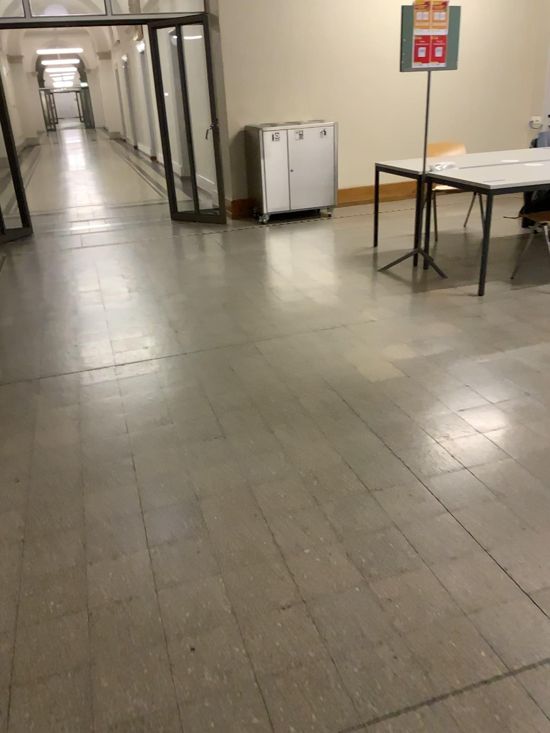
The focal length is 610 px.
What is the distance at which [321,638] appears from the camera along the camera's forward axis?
1.64 m

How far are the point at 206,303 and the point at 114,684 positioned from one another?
302cm

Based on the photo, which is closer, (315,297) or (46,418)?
(46,418)

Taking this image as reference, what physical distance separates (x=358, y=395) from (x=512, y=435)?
716mm

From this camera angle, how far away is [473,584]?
178 cm

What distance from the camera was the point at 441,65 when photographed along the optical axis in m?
4.28

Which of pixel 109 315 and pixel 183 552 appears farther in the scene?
pixel 109 315

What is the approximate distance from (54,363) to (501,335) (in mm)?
2569

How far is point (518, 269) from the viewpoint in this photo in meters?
4.69

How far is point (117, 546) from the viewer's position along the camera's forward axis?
203cm

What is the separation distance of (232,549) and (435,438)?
1011mm

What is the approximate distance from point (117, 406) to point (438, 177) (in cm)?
274

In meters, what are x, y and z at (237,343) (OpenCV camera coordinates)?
(-0.21, -0.09, 3.60)

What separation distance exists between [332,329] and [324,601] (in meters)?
2.16

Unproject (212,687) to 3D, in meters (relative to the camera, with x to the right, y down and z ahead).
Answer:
(-0.15, 0.82, 1.52)

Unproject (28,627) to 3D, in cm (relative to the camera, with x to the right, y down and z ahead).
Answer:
(-70, 77, 175)

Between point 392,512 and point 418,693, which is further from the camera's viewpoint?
point 392,512

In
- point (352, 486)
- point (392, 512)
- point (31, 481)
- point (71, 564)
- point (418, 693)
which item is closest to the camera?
point (418, 693)

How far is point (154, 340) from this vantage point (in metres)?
3.74

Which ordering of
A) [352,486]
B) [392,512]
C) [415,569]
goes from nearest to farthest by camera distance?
[415,569] → [392,512] → [352,486]

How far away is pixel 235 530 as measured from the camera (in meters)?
2.07

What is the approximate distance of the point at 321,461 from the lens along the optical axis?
7.94ft

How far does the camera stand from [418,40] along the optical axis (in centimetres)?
422
